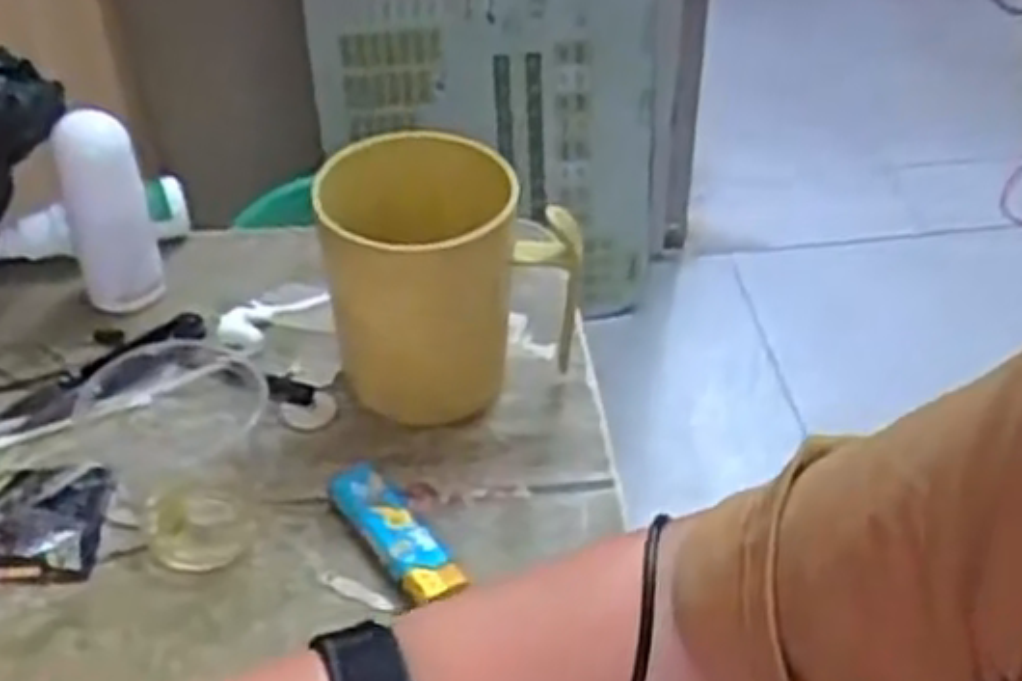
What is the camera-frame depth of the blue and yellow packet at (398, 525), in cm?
53.4
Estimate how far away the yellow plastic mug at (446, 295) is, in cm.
57.8
